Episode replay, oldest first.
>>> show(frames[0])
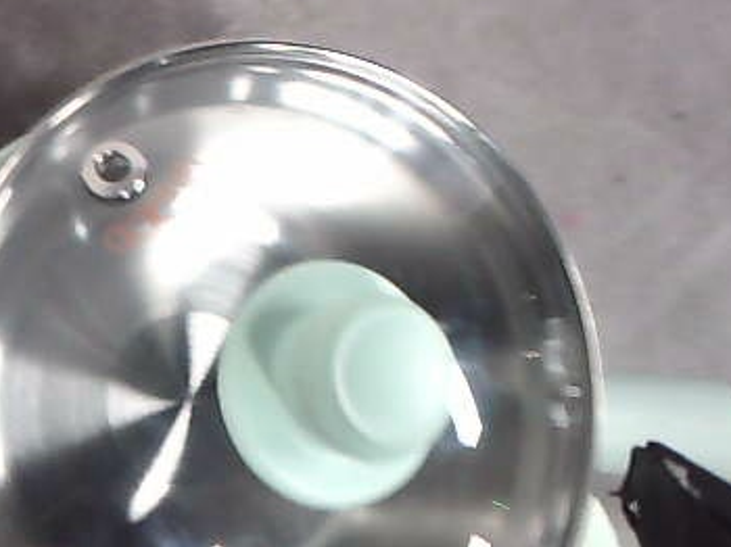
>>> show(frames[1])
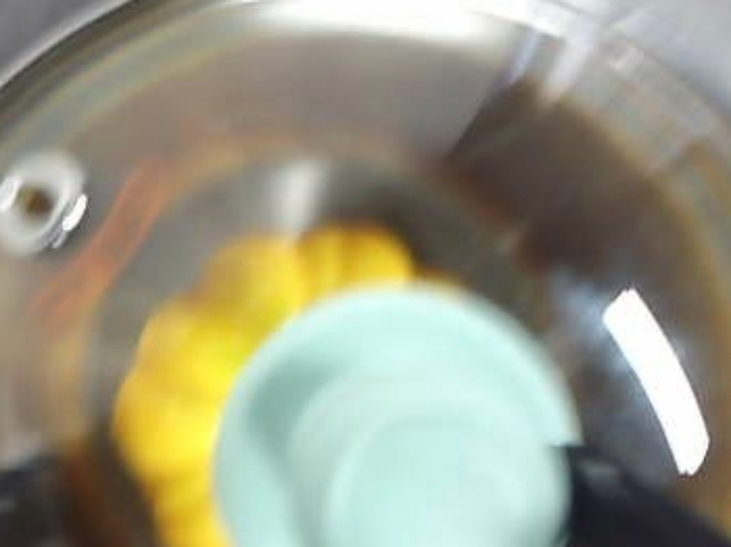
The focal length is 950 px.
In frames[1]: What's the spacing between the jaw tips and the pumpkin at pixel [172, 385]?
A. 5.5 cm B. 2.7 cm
A.
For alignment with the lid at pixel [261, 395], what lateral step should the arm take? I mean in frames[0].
1.0 cm to the left
